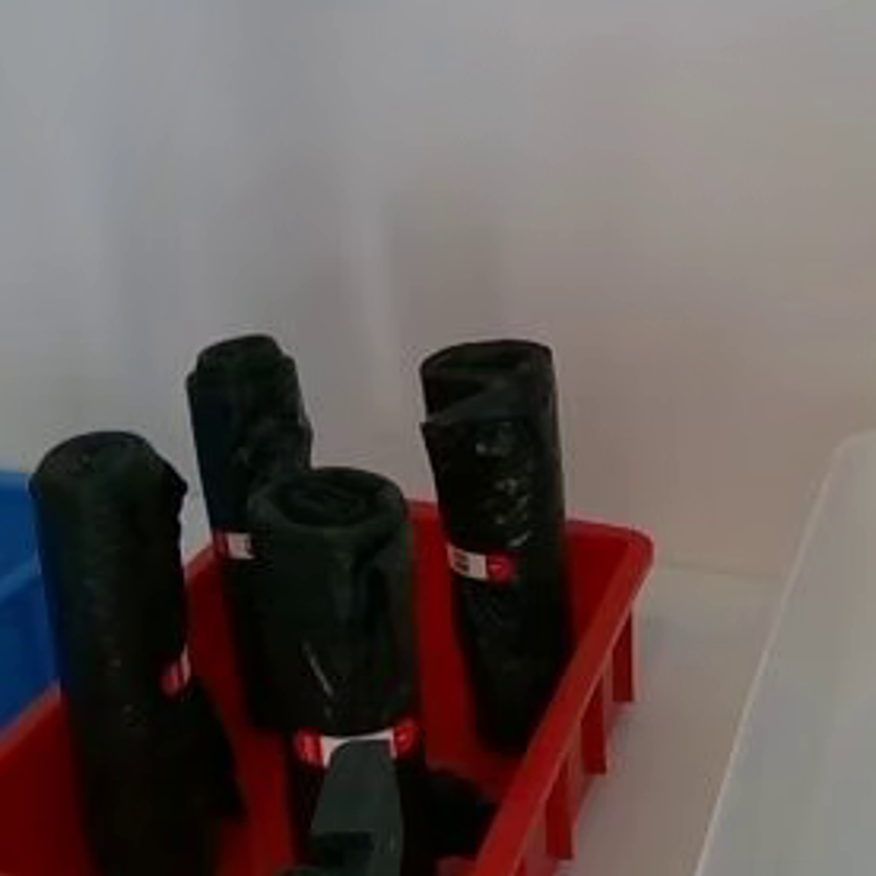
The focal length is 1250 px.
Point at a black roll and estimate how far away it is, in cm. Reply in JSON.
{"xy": [153, 760], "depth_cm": 39.1}
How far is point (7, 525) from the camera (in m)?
0.56
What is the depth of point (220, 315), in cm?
64.9
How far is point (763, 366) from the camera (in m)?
0.58
